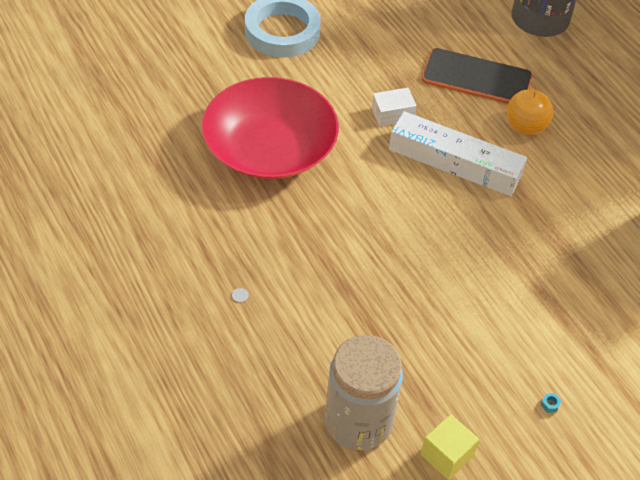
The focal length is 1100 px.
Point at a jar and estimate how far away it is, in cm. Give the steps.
Location: (363, 392)
Edges: (328, 385), (397, 399)
Span in pixels = √((397 - 328)² + (399 - 385)²) = 70 px
Actual span ≈ 7.3 cm
Depth = focal length · actual span / span in pixels = 1100 · 7.3 / 70 = 114.7 cm
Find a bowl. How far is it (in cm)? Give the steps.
Location: (270, 127)
Edges: (202, 128), (338, 128)
Span in pixels = 338 - 202 = 136 px
Actual span ≈ 17.6 cm
Depth = focal length · actual span / span in pixels = 1100 · 17.6 / 136 = 142.4 cm
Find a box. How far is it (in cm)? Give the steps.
Location: (457, 153)
Edges: (393, 129), (520, 177)
Span in pixels = √((520 - 393)² + (177 - 129)²) = 136 px
Actual span ≈ 17.6 cm
Depth = focal length · actual span / span in pixels = 1100 · 17.6 / 136 = 142.4 cm
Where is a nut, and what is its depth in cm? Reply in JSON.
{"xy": [551, 398], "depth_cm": 124.1}
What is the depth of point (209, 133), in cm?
142.9
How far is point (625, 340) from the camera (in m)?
1.30
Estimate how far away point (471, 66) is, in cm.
156.2
